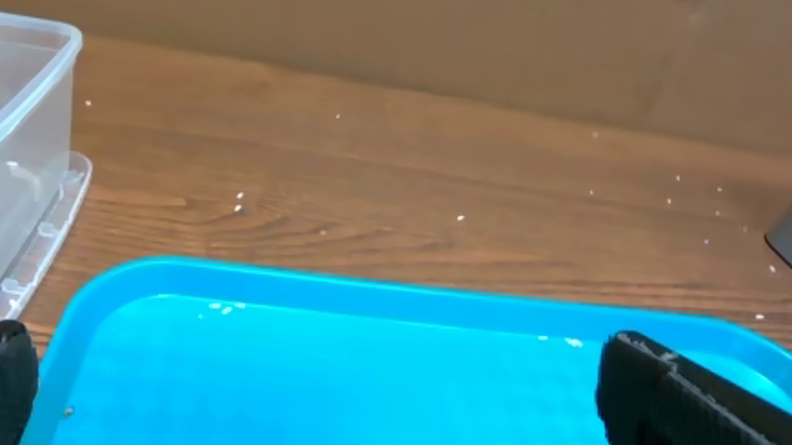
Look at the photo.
the tray @ x=227, y=367 lateral side = left
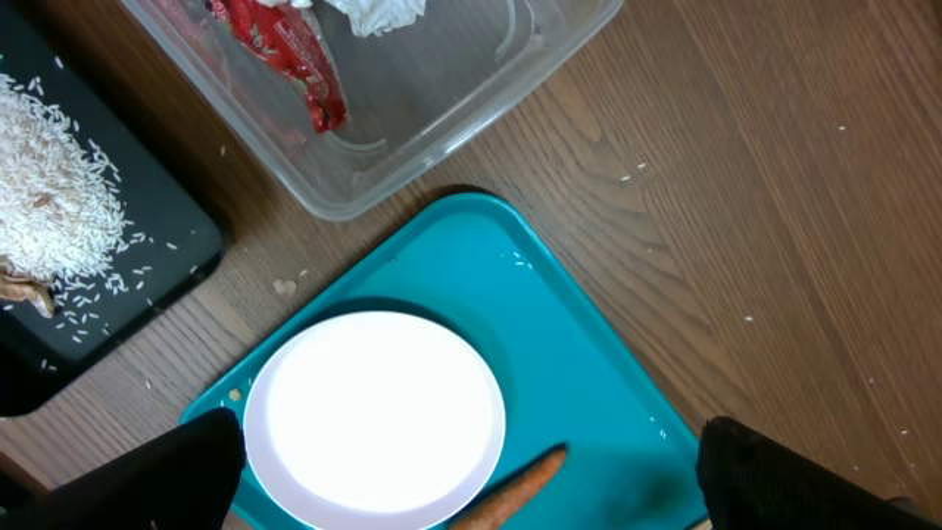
the carrot @ x=508, y=505 lateral side = right
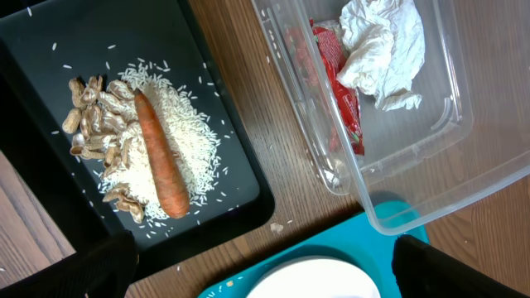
the black tray @ x=161, y=36 lateral side = left
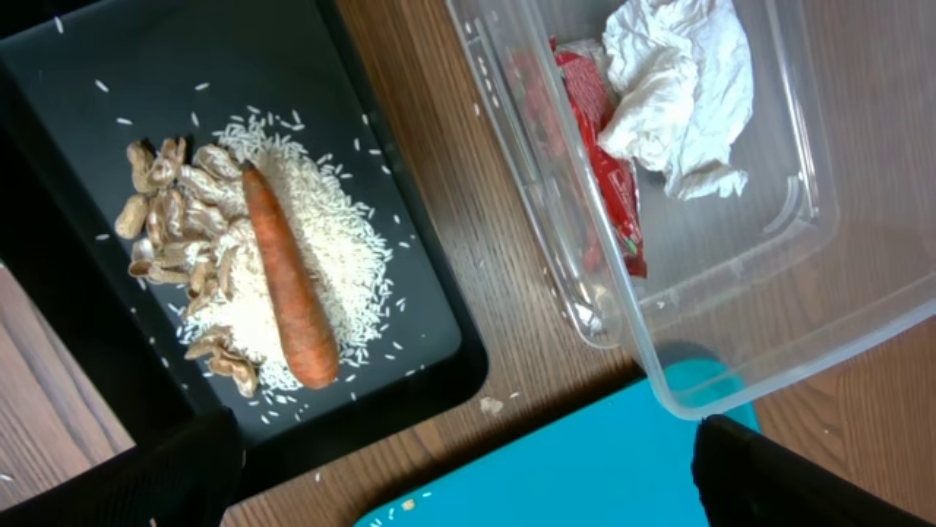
the black tray @ x=274, y=57 lateral side = left
